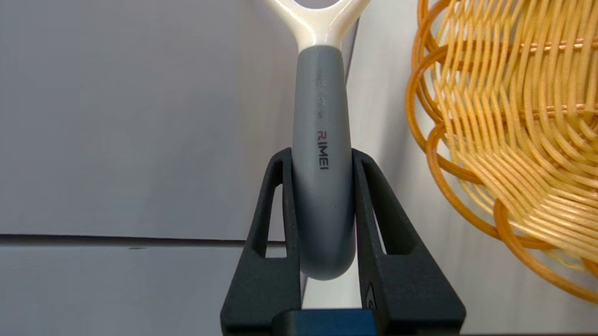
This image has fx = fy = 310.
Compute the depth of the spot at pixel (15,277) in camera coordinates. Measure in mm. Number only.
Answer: 107
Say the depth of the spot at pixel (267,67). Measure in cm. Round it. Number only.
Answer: 17
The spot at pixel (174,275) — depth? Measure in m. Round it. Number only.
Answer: 0.14
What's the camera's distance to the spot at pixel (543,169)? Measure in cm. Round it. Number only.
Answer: 10
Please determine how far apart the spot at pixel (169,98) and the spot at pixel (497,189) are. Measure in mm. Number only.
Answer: 130
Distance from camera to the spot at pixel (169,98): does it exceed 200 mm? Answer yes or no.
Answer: No.
